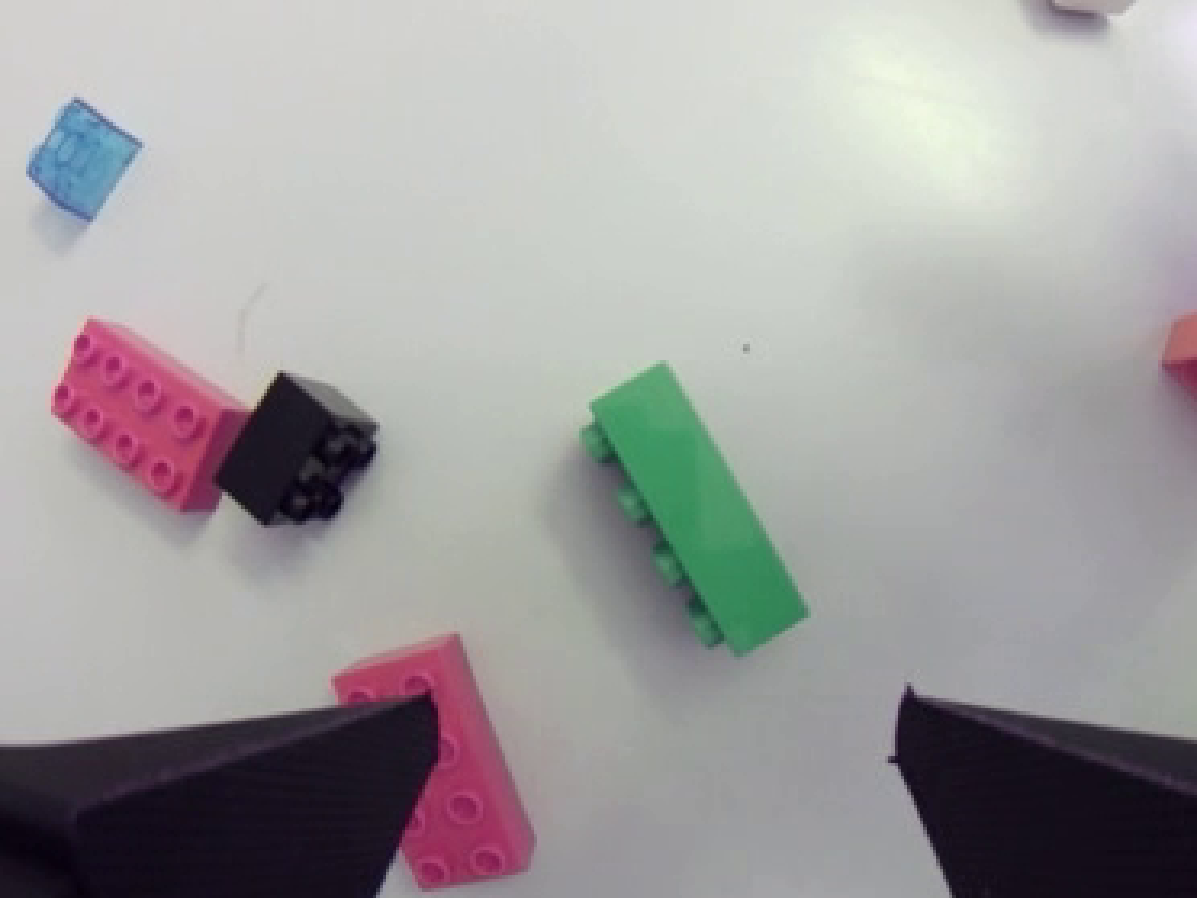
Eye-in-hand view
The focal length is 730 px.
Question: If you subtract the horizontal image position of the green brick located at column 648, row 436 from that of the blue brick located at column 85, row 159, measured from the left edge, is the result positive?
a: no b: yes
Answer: a

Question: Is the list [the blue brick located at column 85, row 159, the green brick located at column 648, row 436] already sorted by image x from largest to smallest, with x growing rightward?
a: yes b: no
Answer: b

